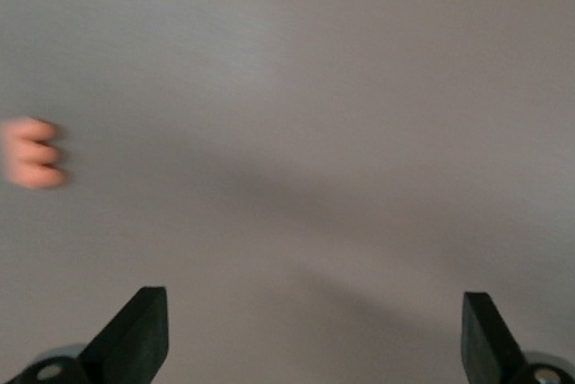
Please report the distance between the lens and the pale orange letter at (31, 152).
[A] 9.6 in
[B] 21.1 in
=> A
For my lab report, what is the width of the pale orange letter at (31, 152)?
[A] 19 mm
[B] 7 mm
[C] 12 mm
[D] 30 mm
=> D
